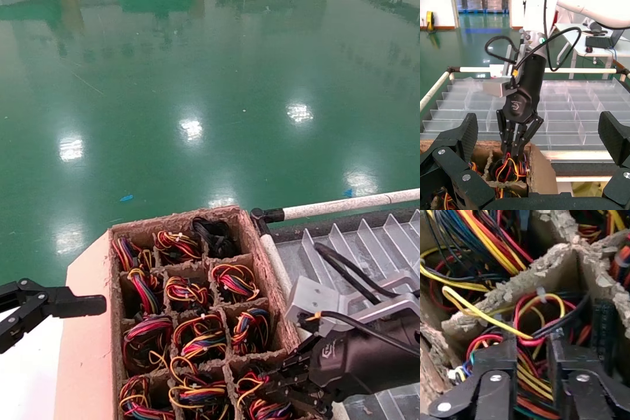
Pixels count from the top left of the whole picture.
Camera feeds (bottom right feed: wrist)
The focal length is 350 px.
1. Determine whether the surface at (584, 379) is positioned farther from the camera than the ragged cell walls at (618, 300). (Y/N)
N
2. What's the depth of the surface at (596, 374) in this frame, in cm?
~11.7 cm
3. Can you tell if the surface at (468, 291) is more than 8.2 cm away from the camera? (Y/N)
Y
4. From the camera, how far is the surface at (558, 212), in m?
~0.202 m
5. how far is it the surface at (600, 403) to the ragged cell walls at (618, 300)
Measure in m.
~0.099 m
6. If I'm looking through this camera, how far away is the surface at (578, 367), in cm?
~12.2 cm
